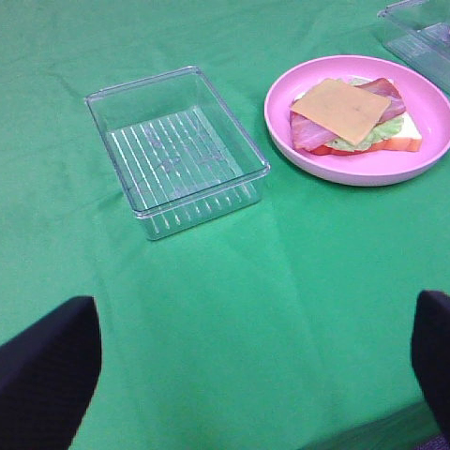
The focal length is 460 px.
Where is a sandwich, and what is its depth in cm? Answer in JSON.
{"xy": [360, 116], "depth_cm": 51.2}
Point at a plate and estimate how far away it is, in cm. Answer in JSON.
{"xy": [381, 168], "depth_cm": 49.7}
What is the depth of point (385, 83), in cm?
54.5
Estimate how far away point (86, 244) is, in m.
0.436
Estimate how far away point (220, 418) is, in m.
0.338
